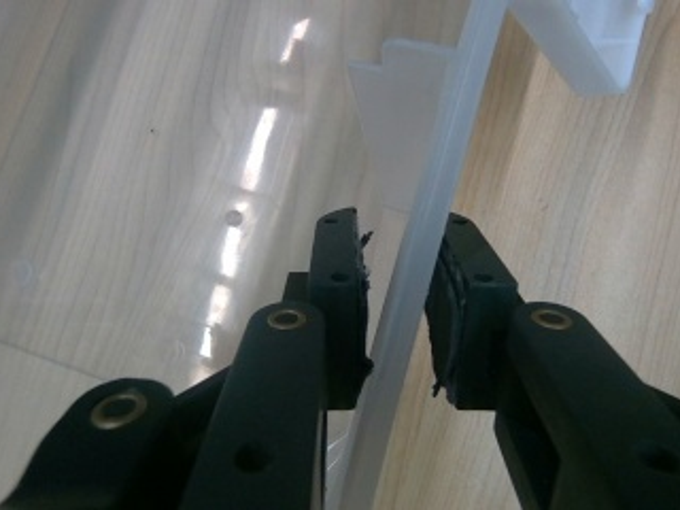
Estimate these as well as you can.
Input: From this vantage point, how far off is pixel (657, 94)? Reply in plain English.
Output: Measured from the camera, pixel (657, 94) is 6.3 inches away.
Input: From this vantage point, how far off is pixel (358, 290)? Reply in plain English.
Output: Measured from the camera, pixel (358, 290) is 3.2 inches away.
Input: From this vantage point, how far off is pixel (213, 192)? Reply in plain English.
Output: Measured from the camera, pixel (213, 192) is 7.1 inches away.
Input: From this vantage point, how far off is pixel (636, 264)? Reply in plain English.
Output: Measured from the camera, pixel (636, 264) is 6.0 inches away.
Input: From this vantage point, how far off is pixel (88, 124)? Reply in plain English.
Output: Measured from the camera, pixel (88, 124) is 7.6 inches away.
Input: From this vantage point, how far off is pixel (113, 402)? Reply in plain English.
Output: Measured from the camera, pixel (113, 402) is 2.5 inches away.
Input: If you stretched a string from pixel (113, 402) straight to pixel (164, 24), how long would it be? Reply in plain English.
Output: distance from pixel (113, 402) to pixel (164, 24) is roughly 7.2 inches
